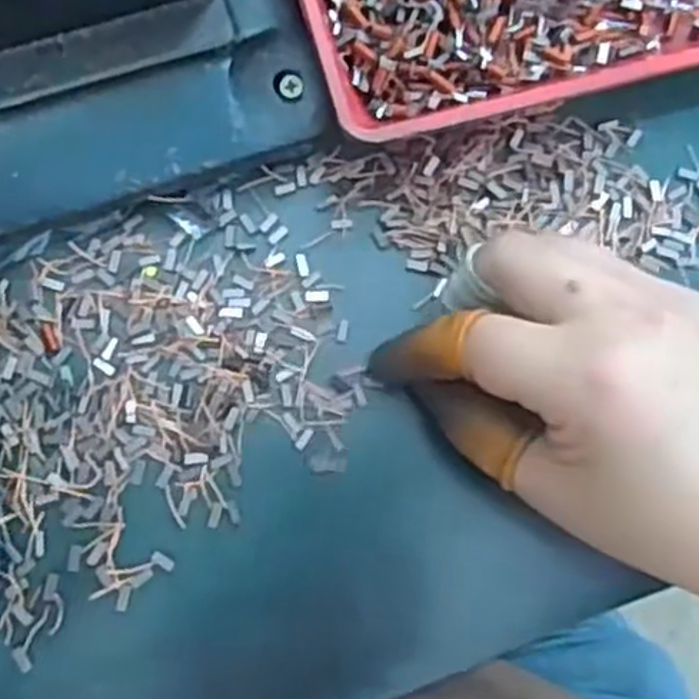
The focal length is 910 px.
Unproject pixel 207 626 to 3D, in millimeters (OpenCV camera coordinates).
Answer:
(-45, 87, 296)

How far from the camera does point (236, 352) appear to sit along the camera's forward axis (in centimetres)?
30.5

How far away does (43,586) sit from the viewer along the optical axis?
29.2 centimetres

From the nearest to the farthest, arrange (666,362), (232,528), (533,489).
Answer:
(666,362), (533,489), (232,528)

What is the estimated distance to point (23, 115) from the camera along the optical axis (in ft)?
0.919

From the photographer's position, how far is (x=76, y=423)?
0.978ft

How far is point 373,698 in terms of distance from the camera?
11.82 inches

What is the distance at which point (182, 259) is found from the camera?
1.009 ft

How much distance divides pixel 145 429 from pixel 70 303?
0.049 meters

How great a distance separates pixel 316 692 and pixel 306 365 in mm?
103

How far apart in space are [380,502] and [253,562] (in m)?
0.046

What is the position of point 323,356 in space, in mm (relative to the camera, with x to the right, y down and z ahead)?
(-9, 2, 308)

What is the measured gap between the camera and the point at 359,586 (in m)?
0.304

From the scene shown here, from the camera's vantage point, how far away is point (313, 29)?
0.290 m

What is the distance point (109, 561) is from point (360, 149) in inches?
6.34

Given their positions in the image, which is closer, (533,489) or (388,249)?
(533,489)

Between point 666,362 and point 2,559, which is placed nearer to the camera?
point 666,362

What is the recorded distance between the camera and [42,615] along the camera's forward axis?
291mm

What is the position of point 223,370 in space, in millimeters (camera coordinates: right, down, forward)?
(-42, 6, 303)

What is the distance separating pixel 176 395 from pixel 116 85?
10.2cm

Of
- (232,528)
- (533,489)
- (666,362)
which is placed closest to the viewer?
(666,362)

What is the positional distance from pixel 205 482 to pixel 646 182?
0.187 m
